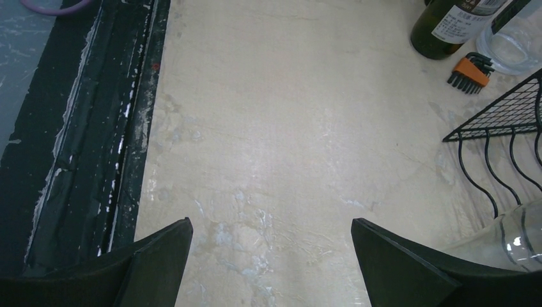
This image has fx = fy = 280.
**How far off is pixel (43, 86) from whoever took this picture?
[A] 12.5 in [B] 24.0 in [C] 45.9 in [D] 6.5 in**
[A]

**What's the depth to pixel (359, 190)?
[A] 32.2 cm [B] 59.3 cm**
[A]

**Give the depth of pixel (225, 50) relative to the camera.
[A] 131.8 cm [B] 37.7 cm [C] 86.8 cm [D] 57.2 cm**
[B]

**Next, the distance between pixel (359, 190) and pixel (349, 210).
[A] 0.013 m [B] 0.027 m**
[B]

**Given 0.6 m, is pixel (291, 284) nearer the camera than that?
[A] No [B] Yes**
[B]

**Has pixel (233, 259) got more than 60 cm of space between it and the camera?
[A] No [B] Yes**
[A]

